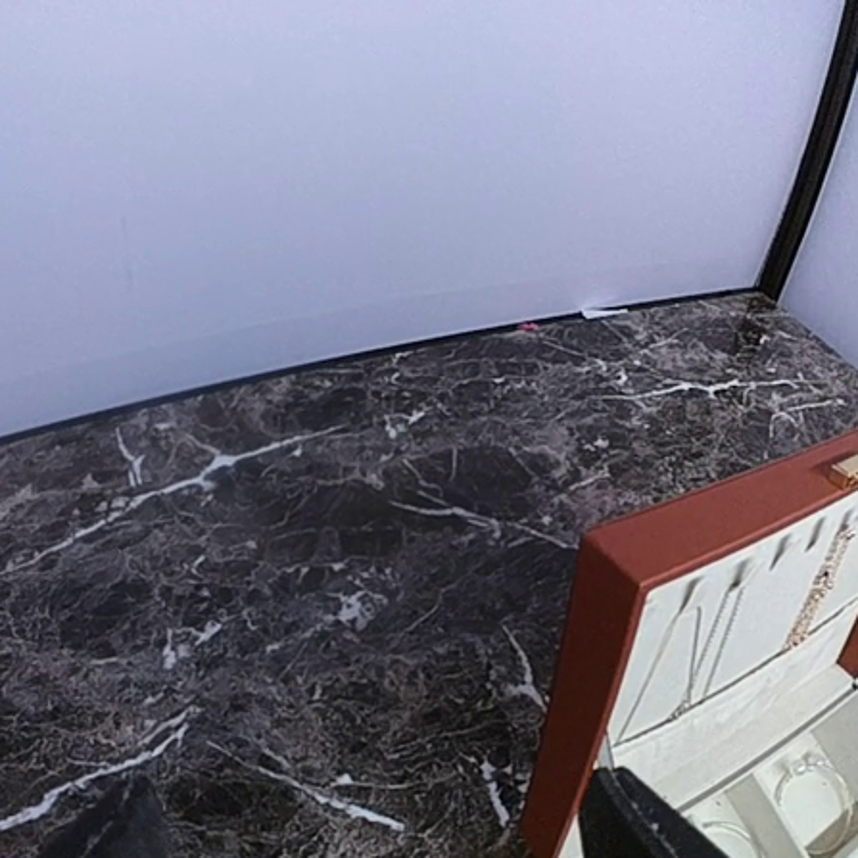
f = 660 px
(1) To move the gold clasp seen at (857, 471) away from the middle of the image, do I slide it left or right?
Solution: right
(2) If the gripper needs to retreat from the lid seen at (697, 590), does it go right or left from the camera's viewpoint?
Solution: left
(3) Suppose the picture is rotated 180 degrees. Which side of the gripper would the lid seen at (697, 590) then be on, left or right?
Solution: left
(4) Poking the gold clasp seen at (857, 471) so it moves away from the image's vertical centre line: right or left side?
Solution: left
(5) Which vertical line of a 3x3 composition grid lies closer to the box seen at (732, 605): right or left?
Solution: right
